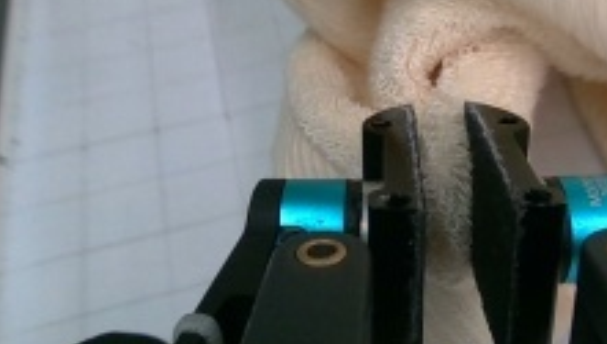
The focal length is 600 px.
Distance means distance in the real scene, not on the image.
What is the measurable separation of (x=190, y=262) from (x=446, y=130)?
88 millimetres

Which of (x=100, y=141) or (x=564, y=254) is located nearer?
(x=564, y=254)

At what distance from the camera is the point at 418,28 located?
0.410 ft

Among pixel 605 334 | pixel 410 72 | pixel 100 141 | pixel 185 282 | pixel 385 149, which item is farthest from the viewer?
pixel 100 141

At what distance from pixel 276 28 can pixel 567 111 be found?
0.108 meters

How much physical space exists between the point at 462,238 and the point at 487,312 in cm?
2.4

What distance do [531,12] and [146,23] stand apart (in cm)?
15.3

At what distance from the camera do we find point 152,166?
0.193 metres

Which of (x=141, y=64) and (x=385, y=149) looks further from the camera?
(x=141, y=64)

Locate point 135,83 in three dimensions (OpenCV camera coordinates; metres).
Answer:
(-0.057, -0.031, 0.213)

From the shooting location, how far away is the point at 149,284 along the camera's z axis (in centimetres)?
17.0

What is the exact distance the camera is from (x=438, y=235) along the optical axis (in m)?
0.115

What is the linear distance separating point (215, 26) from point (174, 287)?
10.2cm

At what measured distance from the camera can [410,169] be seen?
0.086 m

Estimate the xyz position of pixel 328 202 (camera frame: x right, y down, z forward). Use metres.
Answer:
(0.004, 0.004, 0.086)

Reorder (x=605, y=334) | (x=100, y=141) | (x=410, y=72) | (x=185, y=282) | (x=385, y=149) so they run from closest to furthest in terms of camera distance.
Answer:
(x=605, y=334) < (x=385, y=149) < (x=410, y=72) < (x=185, y=282) < (x=100, y=141)

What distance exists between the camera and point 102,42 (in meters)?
0.226

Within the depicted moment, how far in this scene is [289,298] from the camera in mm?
63

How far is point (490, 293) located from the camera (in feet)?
0.288

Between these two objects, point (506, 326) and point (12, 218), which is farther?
point (12, 218)

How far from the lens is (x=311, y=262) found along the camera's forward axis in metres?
0.068

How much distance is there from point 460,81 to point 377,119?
3.0cm

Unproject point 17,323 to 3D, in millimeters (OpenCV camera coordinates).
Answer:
(-74, 39, 169)
